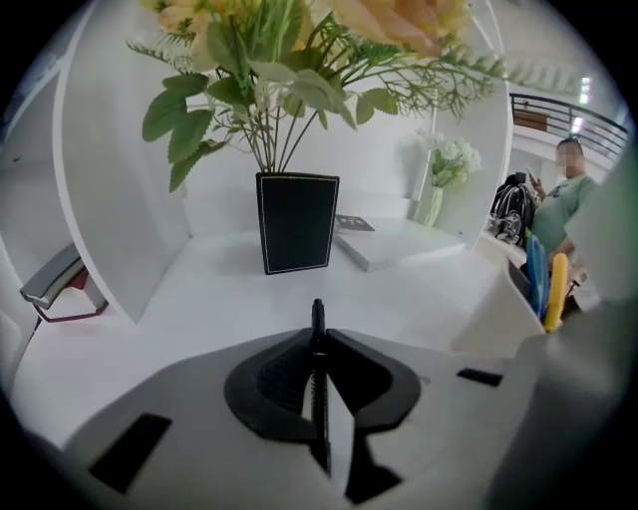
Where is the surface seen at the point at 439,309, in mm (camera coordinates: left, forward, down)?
(-154, 155, 69)

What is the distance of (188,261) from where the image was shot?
0.194 metres

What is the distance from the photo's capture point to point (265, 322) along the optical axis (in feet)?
0.430

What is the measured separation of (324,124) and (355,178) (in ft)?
0.948

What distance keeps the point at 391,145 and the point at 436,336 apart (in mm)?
460

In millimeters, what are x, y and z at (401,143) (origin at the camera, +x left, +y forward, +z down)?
(-246, 352, -328)

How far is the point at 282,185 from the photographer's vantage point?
0.451 ft

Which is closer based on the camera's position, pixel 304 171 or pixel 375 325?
pixel 375 325

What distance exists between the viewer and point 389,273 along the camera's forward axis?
211 millimetres

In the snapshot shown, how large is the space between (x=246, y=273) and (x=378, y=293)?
0.170m

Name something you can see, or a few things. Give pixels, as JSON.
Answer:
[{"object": "slim black pen", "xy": [318, 311]}]

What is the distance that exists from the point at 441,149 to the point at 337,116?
26.4 cm

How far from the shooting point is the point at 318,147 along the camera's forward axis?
0.295 meters

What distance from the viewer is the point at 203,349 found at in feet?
0.321

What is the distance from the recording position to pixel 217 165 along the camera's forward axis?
0.239 m

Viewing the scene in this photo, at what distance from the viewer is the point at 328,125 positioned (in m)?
0.274

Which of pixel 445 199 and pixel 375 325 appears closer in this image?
pixel 375 325

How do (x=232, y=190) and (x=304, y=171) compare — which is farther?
(x=304, y=171)
